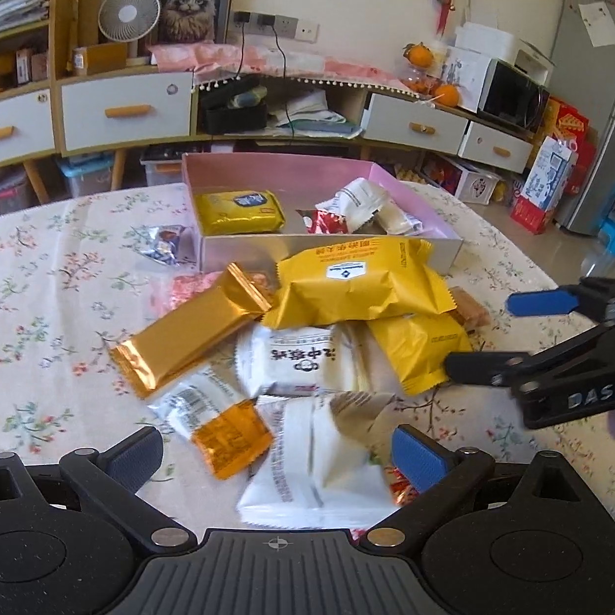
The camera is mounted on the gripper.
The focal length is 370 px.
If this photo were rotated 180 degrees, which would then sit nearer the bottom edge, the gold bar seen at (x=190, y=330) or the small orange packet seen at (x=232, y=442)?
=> the gold bar
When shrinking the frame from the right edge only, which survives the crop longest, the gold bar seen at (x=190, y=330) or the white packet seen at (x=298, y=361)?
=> the gold bar
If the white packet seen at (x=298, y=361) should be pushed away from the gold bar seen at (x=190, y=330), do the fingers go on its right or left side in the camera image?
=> left
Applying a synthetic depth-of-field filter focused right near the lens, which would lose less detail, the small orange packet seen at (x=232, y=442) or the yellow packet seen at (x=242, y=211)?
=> the small orange packet
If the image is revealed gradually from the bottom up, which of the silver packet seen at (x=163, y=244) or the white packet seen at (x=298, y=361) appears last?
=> the silver packet
